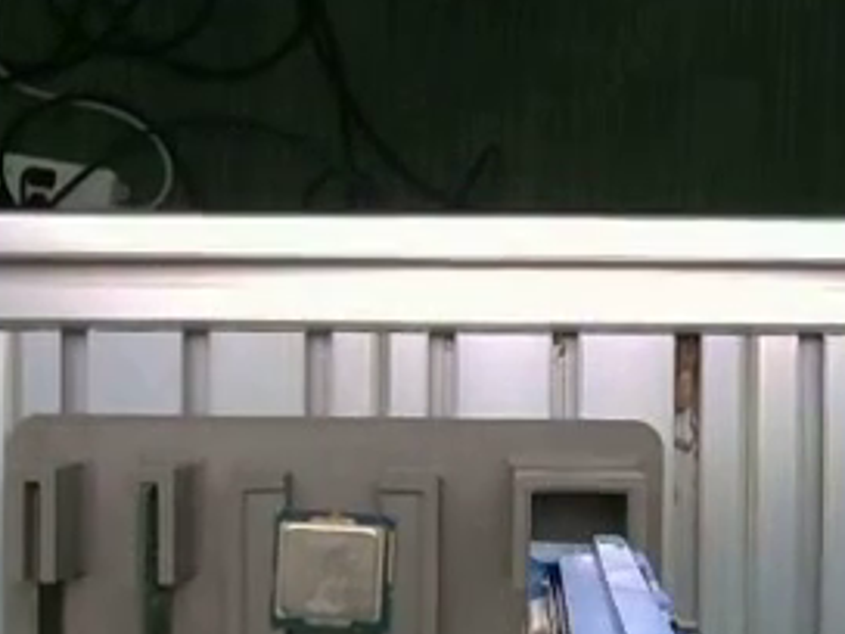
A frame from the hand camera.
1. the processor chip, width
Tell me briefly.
roughly 1.4 inches
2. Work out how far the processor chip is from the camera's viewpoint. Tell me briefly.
Depth: 14.9 inches.
